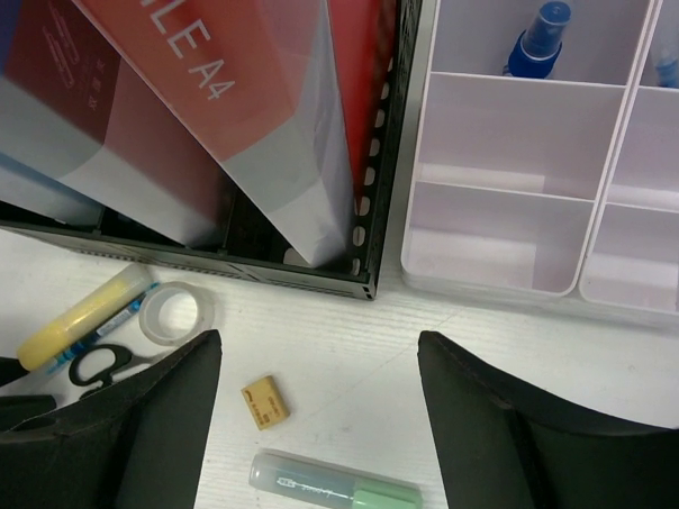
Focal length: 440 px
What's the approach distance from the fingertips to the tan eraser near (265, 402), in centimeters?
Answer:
5.7
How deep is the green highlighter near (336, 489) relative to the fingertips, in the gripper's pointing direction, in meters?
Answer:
0.006
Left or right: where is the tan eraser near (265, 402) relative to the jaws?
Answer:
left
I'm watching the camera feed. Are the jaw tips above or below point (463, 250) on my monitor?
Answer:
below
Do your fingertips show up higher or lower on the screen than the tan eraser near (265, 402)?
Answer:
higher
